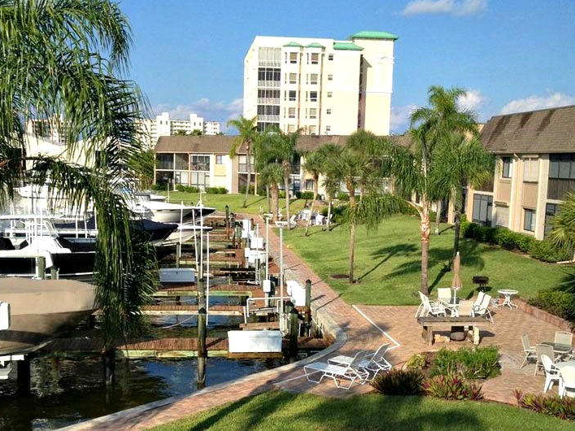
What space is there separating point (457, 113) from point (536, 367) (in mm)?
21844

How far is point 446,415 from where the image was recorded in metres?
10.8

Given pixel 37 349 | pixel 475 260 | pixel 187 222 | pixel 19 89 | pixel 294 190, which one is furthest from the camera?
pixel 294 190

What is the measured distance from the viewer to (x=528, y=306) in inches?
803

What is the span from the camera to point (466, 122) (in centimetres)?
3387

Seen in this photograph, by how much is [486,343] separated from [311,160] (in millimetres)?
34344

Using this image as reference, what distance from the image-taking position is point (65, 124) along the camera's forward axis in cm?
662

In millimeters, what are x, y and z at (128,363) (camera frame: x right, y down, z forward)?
(-4466, 4157, 17019)

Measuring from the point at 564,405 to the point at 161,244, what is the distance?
86.7 ft

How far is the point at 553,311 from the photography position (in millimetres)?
19322

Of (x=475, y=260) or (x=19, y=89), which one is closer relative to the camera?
(x=19, y=89)

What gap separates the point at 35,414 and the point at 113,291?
7957mm

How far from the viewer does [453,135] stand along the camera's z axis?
2818 cm

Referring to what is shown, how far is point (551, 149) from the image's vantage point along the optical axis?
3124 centimetres

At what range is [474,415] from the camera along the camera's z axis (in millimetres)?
10857

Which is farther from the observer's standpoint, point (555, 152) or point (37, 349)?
point (555, 152)

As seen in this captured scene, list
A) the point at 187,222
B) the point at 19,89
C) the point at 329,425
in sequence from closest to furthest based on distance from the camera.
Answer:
the point at 19,89 → the point at 329,425 → the point at 187,222

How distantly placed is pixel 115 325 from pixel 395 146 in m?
15.3

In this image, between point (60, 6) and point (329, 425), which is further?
point (329, 425)

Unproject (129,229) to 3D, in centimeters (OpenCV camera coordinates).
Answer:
(-199, 18, 761)

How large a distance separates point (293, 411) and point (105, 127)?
6.74 metres

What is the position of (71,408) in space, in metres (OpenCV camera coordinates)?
(-4.98, 4.45, 13.92)

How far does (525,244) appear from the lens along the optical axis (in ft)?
101
